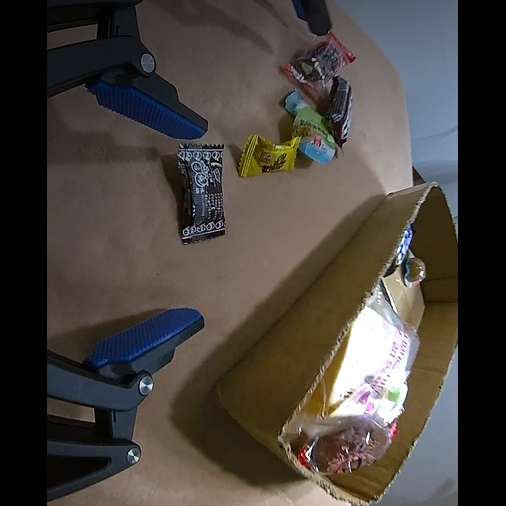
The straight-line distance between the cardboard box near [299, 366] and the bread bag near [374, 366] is 8.1 centimeters.
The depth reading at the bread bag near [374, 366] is 16.0 centimeters.
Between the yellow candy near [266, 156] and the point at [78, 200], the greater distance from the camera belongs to the yellow candy near [266, 156].
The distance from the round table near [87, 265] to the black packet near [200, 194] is 6.7 centimeters.
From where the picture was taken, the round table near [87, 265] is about 11.3 centimeters away.
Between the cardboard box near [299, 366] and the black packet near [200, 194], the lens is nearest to the cardboard box.
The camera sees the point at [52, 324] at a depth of 10.0 centimeters.
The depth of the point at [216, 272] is 15.2 centimeters.
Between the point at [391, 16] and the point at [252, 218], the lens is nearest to the point at [252, 218].
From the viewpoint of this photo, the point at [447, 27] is 23.6 centimeters away.
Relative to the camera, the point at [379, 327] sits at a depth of 16.4 centimeters.
